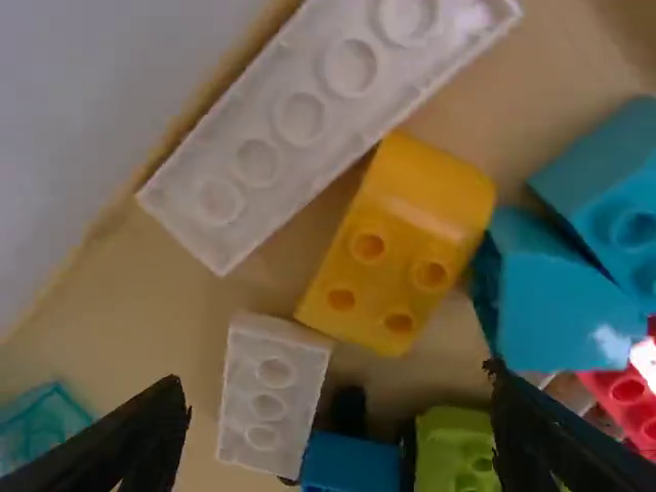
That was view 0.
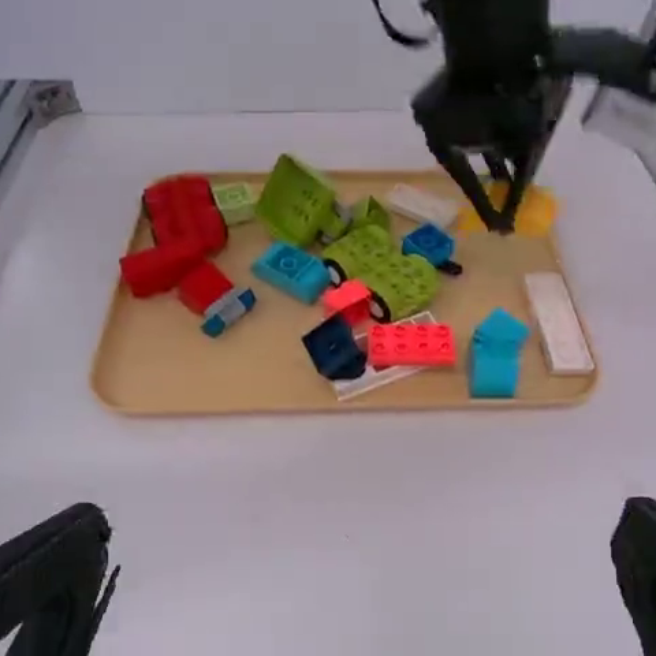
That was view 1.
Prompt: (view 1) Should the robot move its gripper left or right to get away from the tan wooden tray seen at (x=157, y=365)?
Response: Right.

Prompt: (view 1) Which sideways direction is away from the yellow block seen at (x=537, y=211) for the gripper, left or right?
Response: Left.

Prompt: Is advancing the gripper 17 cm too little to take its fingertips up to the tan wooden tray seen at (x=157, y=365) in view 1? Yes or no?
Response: Yes.

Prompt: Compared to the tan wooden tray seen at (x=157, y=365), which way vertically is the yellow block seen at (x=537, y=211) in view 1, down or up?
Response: Up.

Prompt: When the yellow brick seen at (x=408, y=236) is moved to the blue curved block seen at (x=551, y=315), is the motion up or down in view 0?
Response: Down.

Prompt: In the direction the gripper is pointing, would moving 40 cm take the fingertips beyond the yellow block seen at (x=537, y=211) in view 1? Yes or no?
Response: Yes.

